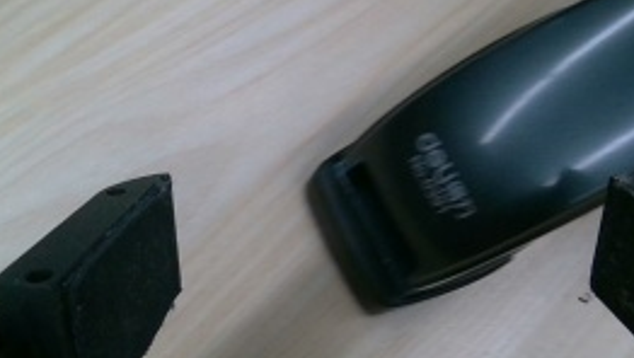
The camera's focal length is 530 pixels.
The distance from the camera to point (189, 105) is 16.5 cm.
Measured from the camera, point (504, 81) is 11.9 cm away.
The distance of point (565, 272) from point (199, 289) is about 11.5 cm.
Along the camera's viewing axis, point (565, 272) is 16.5 cm out.
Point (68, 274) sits 7.0 cm from the camera.
